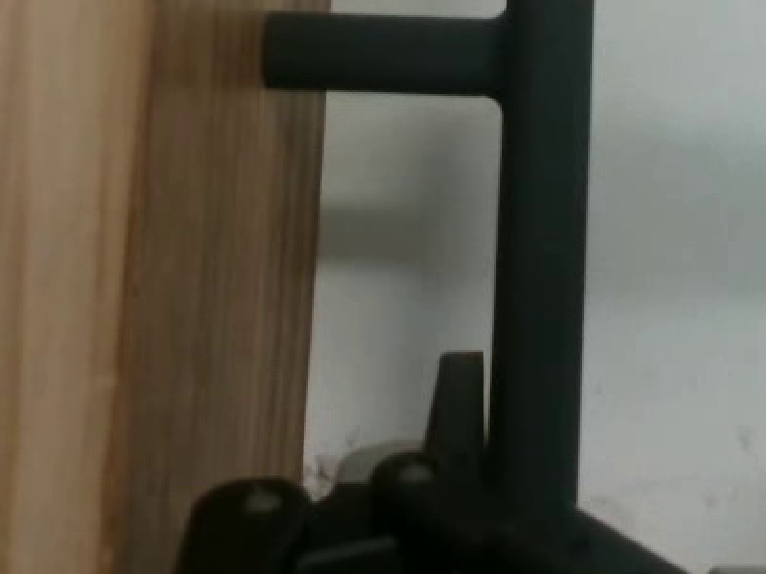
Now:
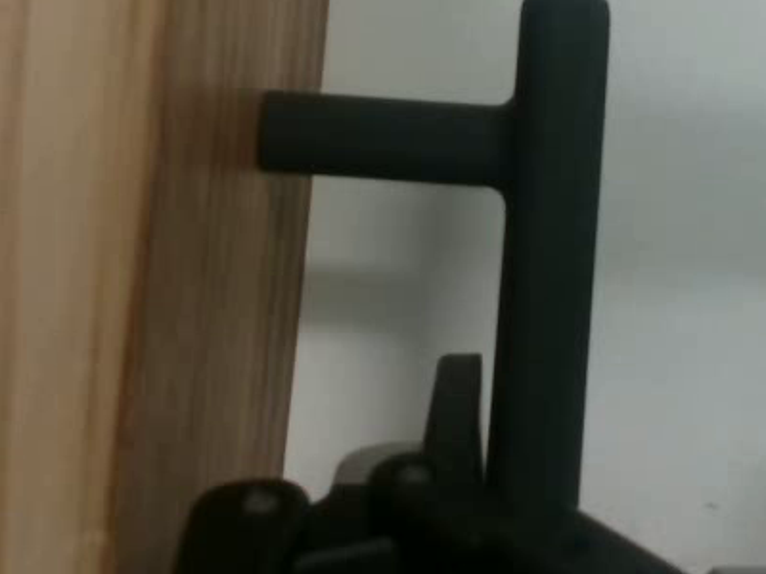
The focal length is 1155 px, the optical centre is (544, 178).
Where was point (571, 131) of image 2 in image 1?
moved
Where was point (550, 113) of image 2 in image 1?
moved
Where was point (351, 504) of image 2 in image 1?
on the gripper
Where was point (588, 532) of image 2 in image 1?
on the gripper
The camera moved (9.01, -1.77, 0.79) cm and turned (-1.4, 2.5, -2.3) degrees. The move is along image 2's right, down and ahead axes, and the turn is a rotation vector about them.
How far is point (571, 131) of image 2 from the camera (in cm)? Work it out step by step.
In image 1: it moved, so can't triangulate
Depth ~ 15.7 cm
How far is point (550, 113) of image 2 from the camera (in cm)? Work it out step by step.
In image 1: it moved, so can't triangulate
Depth ~ 15.7 cm
